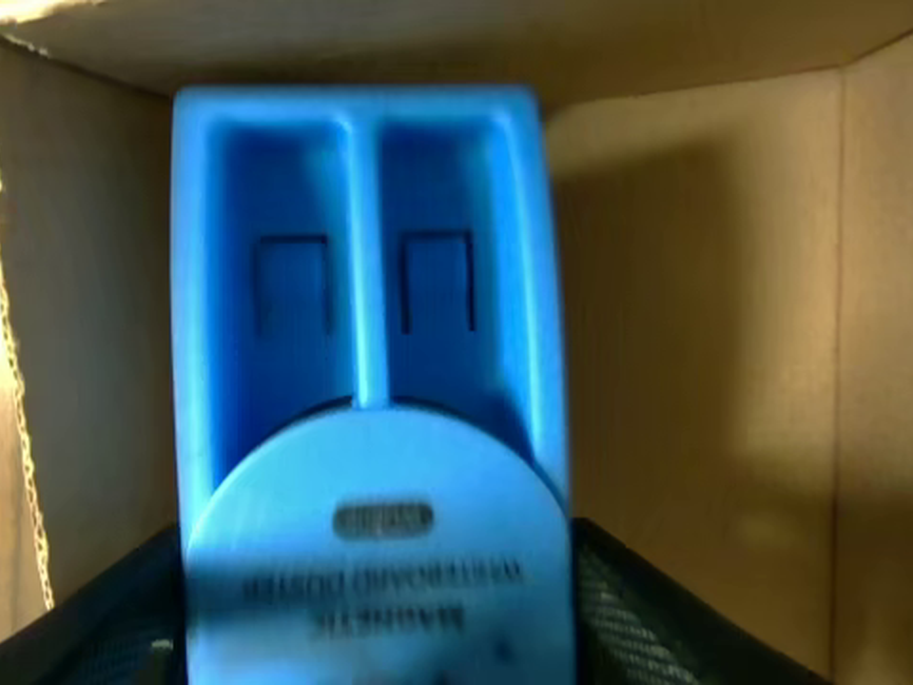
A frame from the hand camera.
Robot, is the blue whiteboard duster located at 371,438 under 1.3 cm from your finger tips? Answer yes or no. no
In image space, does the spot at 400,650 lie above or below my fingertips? below
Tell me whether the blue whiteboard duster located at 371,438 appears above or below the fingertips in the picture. above
